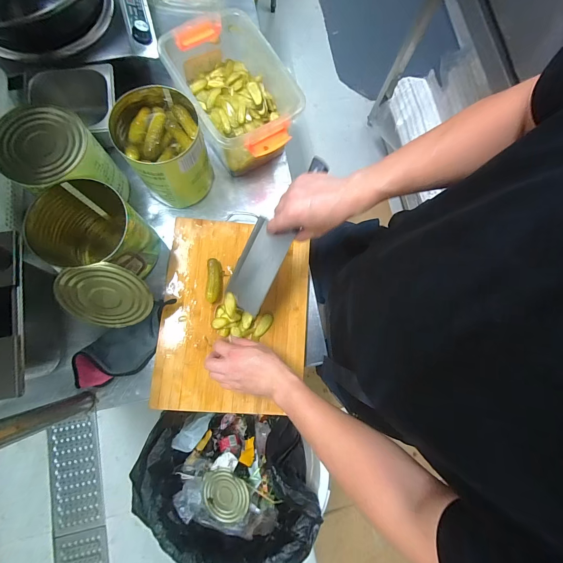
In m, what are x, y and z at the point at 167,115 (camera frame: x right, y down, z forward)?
(-0.210, -0.307, 0.550)

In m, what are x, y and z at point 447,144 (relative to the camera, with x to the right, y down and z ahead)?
(0.219, -0.182, 0.392)

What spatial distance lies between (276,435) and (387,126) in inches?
52.36

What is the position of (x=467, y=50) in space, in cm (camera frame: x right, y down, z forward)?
(73.3, -91.0, 117.0)

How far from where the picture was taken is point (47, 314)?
0.589 meters

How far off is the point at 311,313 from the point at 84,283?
1.423 feet

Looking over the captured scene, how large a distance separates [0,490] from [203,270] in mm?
1357

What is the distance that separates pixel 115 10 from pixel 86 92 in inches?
7.71

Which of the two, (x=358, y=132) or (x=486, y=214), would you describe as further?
(x=358, y=132)

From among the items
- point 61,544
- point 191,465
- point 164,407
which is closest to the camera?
point 164,407

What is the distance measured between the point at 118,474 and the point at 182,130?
1.326 m

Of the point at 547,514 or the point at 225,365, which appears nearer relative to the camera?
the point at 547,514

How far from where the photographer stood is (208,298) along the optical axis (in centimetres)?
60.0

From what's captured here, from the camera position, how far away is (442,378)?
10.99 inches

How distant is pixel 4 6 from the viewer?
568 mm

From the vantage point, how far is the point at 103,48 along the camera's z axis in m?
0.617

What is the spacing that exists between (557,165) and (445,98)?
1372 mm

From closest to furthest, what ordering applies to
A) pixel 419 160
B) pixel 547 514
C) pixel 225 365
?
pixel 547 514, pixel 419 160, pixel 225 365

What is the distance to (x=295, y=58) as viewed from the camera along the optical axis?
5.329 ft

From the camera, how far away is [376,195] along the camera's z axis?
422mm

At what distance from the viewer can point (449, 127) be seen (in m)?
0.396

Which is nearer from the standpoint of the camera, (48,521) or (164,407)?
(164,407)

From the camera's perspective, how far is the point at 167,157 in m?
0.545
